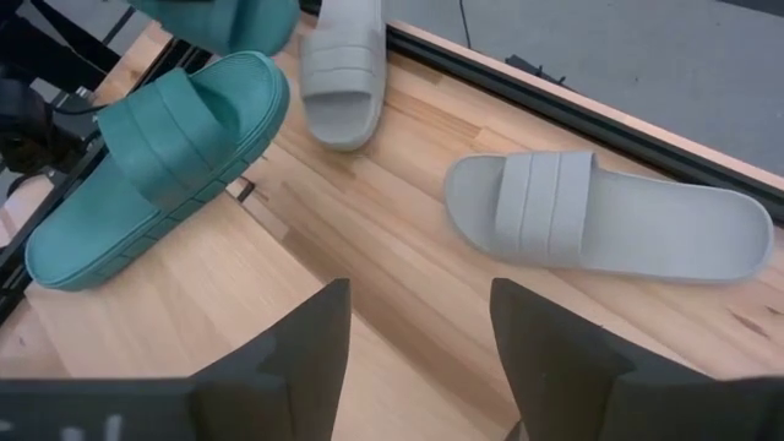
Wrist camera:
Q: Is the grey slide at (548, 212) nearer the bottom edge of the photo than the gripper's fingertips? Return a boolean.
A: False.
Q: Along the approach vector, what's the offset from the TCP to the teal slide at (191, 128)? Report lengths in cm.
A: Something like 18.8 centimetres.
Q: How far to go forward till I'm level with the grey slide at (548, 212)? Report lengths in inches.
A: 8.5 inches or so.
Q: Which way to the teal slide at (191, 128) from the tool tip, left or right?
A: Left!
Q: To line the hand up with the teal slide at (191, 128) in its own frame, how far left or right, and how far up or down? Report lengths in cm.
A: Shift 14.8 centimetres left and 2.1 centimetres up.
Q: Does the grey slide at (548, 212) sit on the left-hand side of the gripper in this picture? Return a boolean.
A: false
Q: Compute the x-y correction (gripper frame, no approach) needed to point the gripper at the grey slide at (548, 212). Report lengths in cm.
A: You'd move 12.1 centimetres right and 5.1 centimetres down.
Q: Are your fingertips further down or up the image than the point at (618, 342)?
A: In the image, the fingertips appear further up.
